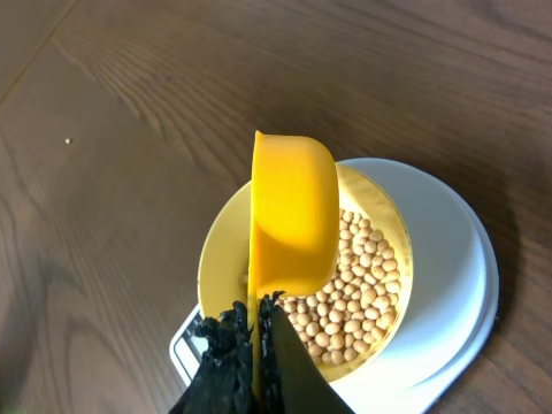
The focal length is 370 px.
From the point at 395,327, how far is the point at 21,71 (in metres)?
0.845

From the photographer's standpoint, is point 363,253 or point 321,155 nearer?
point 321,155

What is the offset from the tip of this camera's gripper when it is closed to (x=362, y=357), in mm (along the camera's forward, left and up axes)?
(88, -50, -38)

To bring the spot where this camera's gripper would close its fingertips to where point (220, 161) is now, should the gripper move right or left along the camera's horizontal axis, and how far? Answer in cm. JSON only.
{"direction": "left", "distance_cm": 4.7}

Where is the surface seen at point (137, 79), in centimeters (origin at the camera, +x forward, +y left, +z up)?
(48.9, 18.8, 17.2)

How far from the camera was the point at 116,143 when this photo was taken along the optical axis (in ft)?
1.501

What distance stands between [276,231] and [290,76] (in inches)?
10.57

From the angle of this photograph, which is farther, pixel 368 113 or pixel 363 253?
pixel 368 113

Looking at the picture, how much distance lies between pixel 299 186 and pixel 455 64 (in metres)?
0.222

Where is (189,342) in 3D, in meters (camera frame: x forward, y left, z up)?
(0.282, 0.067, -0.104)

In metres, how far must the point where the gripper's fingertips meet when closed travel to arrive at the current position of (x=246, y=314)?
0.007

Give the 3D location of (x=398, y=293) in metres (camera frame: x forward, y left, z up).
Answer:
(0.201, -0.063, -0.045)

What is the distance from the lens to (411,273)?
16.4 centimetres

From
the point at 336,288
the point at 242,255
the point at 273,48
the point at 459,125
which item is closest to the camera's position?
the point at 336,288

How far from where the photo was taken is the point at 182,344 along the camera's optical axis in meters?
0.285

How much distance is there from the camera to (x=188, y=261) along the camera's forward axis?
0.334m

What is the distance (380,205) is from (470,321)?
72 millimetres

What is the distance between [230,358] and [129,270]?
324 millimetres

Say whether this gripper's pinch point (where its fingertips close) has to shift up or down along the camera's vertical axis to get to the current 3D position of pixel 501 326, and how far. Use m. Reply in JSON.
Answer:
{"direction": "down", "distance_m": 0.032}

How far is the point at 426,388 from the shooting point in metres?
0.200

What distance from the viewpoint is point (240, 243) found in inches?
9.43

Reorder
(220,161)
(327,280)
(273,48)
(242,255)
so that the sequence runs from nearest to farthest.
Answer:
(327,280) < (242,255) < (220,161) < (273,48)

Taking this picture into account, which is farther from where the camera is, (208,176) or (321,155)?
(208,176)

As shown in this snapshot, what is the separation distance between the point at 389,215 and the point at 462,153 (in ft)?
0.357

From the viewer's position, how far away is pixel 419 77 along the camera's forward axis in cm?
29.8

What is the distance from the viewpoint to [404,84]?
302 mm

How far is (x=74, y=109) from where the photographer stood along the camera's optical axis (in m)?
0.544
